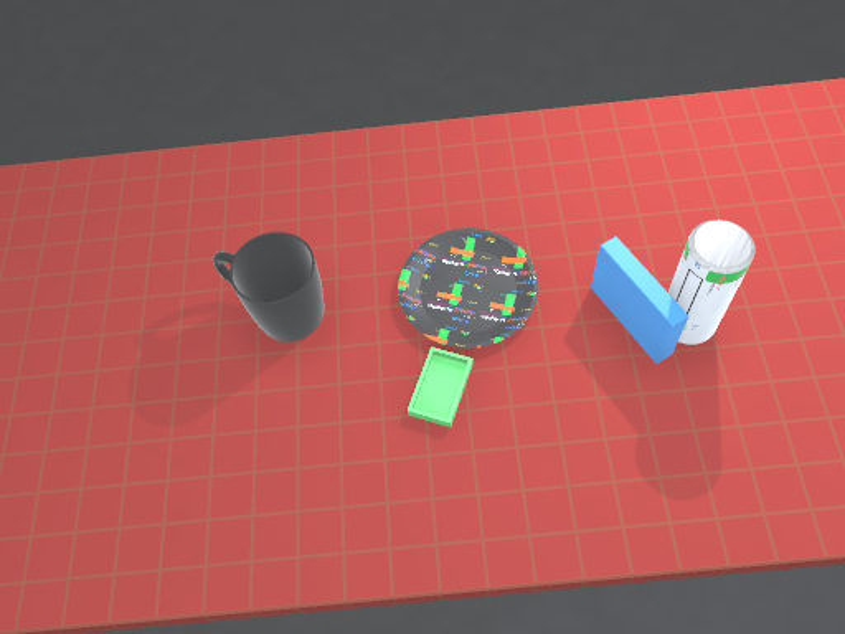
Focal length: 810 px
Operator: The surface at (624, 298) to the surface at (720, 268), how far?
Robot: 11 cm
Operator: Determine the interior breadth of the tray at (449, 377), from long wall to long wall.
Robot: 4 cm
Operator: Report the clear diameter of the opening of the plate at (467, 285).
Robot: 13 cm
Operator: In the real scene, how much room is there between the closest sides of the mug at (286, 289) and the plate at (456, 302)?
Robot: 7 cm
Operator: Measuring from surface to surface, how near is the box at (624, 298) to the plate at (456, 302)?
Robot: 5 cm
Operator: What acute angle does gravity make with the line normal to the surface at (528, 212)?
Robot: 0 degrees
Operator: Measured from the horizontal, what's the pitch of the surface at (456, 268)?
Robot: 0 degrees
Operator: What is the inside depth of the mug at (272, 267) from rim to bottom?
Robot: 8 cm
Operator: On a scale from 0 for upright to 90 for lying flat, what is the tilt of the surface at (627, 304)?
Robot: 0 degrees
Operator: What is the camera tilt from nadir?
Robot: 29 degrees
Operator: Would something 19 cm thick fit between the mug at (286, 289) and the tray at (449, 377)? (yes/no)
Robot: no
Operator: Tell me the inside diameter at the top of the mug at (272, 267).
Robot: 7 cm
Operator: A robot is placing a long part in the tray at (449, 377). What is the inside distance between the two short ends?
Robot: 6 cm
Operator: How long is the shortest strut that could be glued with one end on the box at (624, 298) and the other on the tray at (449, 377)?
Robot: 14 cm
